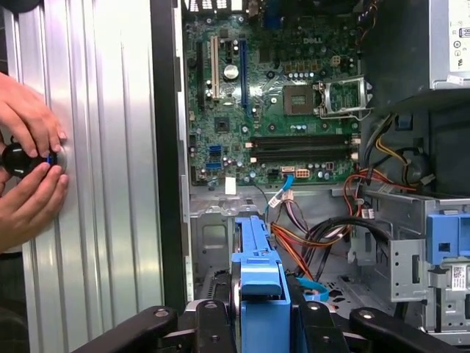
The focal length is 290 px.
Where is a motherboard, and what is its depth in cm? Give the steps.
Position in the image: (257, 77)
Edges: (271, 29), (274, 183)
Apparent size = √((274 − 271)² + (183 − 29)²) = 154 px
Real size ≈ 21.8 cm
Distance = focal length × real size / apparent size = 290 × 21.8 / 154 = 41.1 cm
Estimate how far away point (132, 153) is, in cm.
43.5
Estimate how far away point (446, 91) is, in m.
0.282
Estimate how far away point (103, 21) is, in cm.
42.5
